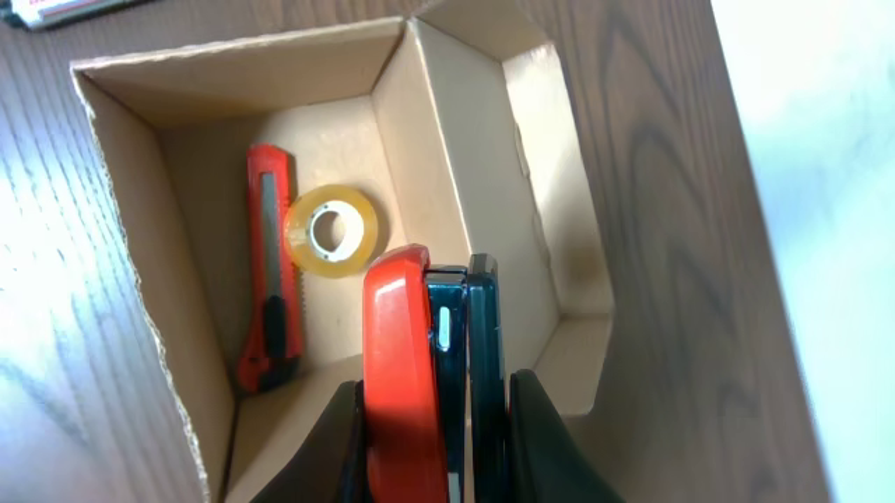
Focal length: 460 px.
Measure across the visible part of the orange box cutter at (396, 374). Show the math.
Actual span ≈ 1.2 cm
Opposite edges: (364, 377), (433, 372)
Span in the image = √((433 - 364)² + (377 - 372)²) = 69 px
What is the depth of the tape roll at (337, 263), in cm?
27.9
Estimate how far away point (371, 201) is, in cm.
30.0
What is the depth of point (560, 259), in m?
0.343
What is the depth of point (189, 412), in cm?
18.6
